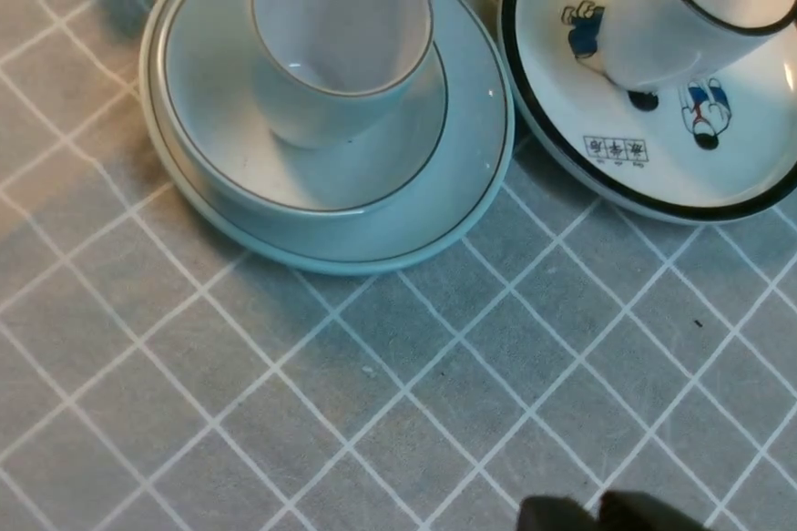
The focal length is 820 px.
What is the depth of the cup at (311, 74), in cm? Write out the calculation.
Real span ≈ 6.5 cm
Opposite edges: (252, 74), (415, 74)
Span in the image = 415 - 252 = 163 px
Depth = focal length * real span / span in the image = 820 * 6.5 / 163 = 32.7 cm
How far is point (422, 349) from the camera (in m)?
0.394
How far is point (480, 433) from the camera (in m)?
0.389
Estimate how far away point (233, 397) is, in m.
0.368
